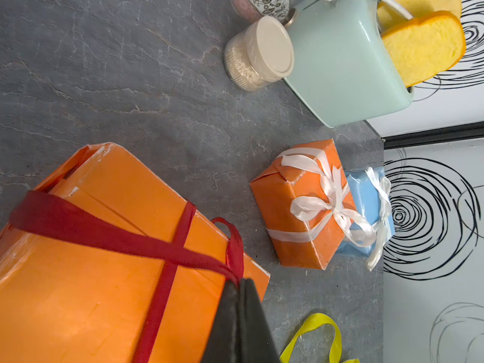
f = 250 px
The width across the jar at [258, 52] works out to 0.100 m.
The yellow ribbon at [318, 319] sits 0.429 m from the camera.
